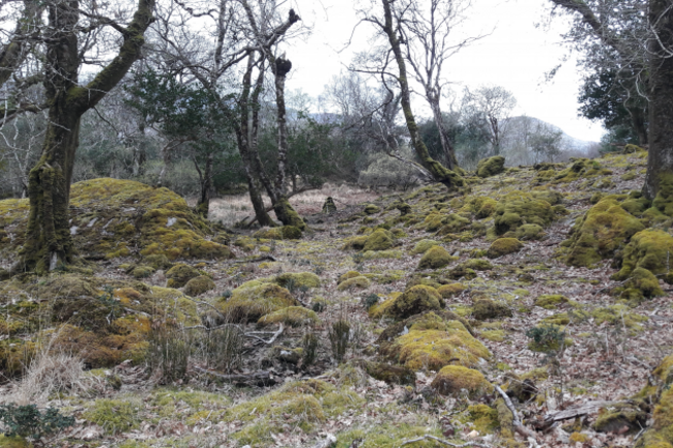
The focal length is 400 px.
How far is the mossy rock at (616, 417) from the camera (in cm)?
257.0
